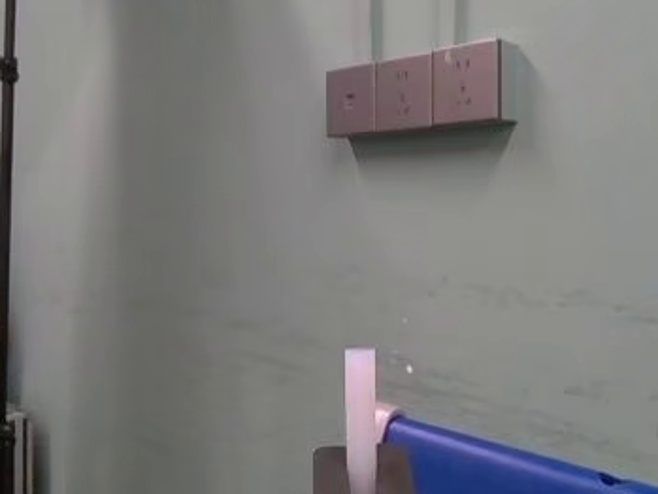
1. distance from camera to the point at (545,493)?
about 14.2 in
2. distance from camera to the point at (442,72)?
about 32.0 in
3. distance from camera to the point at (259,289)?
about 44.0 in
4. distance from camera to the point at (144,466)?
about 54.1 in
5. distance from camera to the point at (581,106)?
about 29.2 in
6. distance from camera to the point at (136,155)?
about 53.4 in
